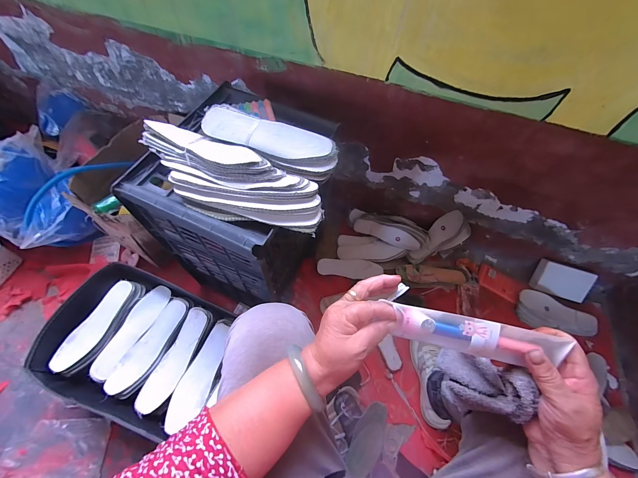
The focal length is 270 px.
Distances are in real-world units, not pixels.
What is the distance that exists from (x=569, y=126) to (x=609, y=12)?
197mm

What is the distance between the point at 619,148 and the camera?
0.564m

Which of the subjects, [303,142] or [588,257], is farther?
[588,257]

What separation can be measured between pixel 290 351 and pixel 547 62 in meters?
0.646

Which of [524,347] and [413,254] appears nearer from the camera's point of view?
[524,347]

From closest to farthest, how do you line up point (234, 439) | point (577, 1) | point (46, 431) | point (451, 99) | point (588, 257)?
point (234, 439), point (577, 1), point (451, 99), point (46, 431), point (588, 257)

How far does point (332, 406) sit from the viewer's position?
70.9 centimetres

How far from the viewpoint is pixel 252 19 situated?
0.558 m

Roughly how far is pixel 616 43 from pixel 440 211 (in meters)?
0.500

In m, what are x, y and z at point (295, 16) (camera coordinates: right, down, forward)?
(-0.045, -0.433, 0.529)

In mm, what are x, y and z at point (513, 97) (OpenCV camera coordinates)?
(388, -283, 542)

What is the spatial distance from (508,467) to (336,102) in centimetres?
72.0

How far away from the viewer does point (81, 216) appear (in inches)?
31.15

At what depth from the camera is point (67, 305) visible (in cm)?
63.4

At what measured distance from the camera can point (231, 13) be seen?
56.4 centimetres

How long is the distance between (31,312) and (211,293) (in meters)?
0.505

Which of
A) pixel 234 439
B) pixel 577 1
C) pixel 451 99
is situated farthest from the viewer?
pixel 451 99

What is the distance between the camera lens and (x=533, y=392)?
28.2 centimetres

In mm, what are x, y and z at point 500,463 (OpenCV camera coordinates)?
(227, 281, 340)

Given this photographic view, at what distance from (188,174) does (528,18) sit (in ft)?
2.003

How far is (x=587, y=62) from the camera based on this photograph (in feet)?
1.537

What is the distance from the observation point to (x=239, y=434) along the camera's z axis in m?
0.262
